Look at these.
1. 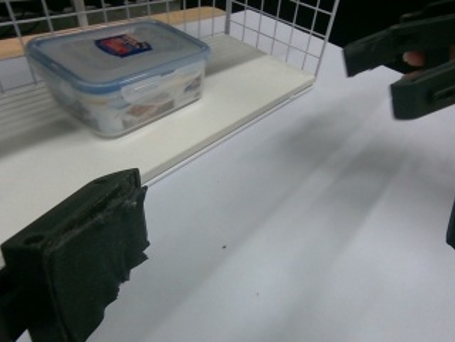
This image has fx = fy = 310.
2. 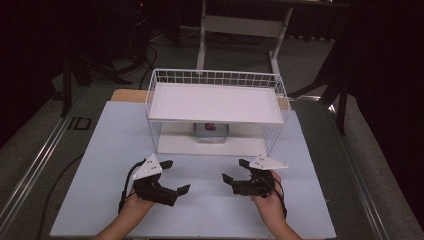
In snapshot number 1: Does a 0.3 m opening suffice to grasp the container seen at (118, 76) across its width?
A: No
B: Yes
B
